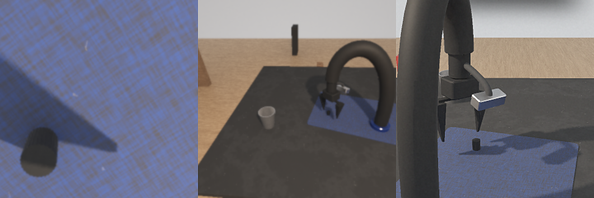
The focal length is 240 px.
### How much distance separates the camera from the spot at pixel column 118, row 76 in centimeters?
Somewhere near 14.0 cm.

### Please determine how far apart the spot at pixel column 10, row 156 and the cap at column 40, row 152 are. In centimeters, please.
Approximately 3.5 cm.

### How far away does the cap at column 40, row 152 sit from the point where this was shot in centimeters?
I'd estimate 12.0 cm.

